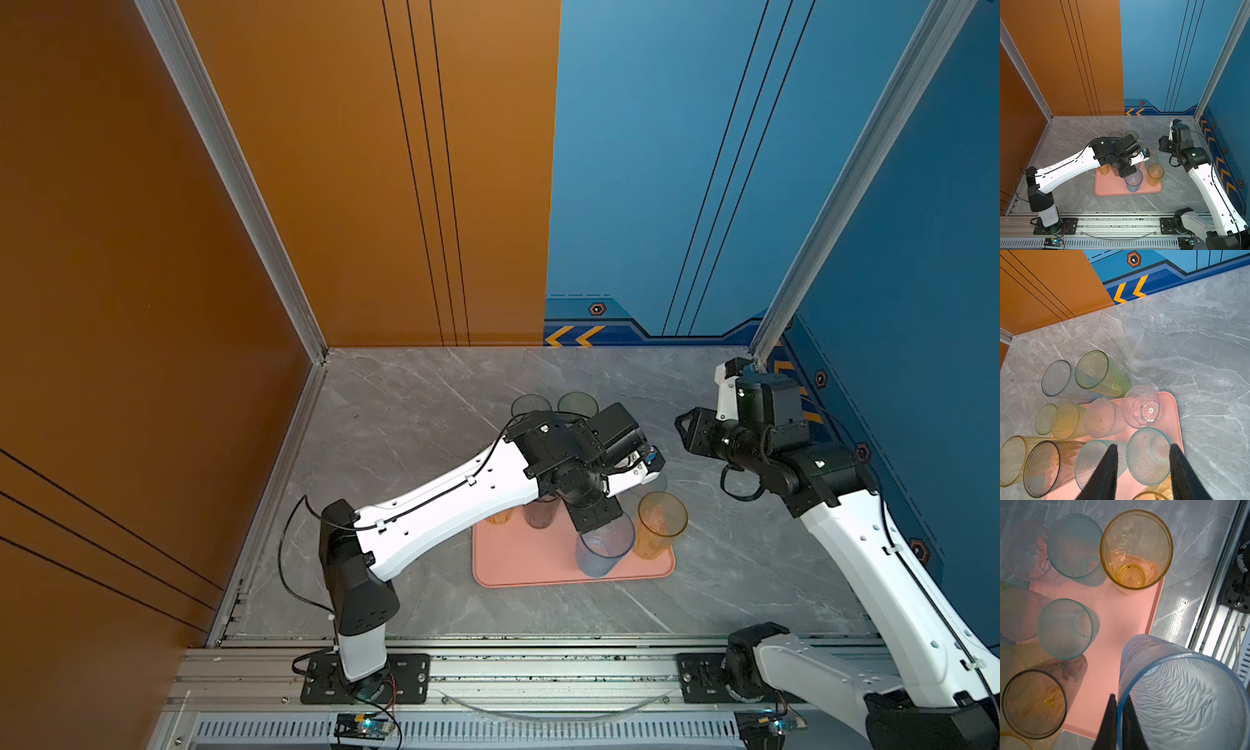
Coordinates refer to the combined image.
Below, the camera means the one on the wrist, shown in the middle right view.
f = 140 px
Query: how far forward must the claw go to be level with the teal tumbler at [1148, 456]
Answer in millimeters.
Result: 89 mm
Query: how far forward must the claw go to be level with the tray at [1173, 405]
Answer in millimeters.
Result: 217 mm
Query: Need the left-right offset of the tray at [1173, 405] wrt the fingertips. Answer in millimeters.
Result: 66 mm to the right
